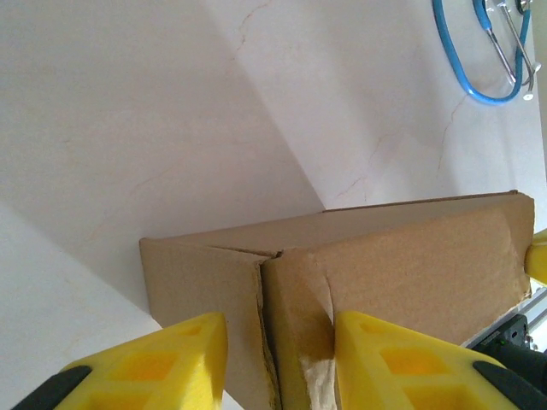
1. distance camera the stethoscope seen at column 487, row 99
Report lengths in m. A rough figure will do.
0.44 m
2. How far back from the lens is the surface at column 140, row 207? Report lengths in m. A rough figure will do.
0.21 m
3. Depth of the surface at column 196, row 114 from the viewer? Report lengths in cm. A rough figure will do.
23 cm
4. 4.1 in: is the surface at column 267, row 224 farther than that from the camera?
Yes
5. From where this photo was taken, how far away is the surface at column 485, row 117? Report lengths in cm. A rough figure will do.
45 cm
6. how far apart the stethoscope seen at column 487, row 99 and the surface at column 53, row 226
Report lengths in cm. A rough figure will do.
50 cm
